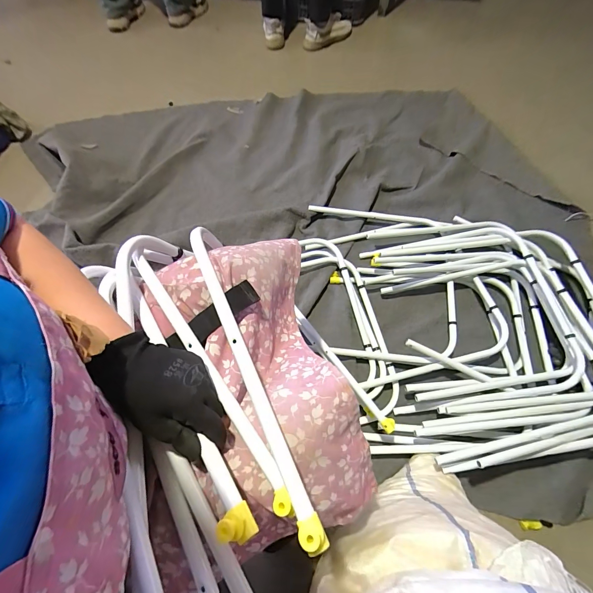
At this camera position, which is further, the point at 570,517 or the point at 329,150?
the point at 329,150

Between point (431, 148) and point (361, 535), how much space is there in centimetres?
115.5

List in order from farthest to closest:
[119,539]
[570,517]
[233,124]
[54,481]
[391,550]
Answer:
[233,124]
[570,517]
[391,550]
[119,539]
[54,481]

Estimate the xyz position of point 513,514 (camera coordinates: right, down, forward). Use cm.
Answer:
(45.1, 45.5, 67.2)

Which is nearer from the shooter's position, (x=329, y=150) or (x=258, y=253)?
(x=258, y=253)

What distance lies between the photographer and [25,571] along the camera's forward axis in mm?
156

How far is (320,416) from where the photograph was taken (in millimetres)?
349

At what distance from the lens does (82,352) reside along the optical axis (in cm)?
25.1

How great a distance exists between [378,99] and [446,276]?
800 millimetres

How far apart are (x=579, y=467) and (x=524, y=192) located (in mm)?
799

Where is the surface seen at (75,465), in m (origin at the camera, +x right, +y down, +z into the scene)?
(-0.134, 0.102, 0.195)

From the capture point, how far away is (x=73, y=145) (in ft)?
3.721

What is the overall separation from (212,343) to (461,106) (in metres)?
1.279

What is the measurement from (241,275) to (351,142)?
916mm

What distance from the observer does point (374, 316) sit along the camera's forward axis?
86.8cm

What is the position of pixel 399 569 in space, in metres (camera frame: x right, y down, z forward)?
(0.128, 0.340, 0.402)

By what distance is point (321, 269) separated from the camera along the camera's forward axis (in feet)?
3.105

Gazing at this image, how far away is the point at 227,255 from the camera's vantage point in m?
0.428

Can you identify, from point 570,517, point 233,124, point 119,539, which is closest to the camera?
point 119,539

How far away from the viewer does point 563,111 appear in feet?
4.283

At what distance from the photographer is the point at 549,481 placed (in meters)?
0.680

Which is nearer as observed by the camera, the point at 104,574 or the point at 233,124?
the point at 104,574

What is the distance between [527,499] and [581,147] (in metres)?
1.261
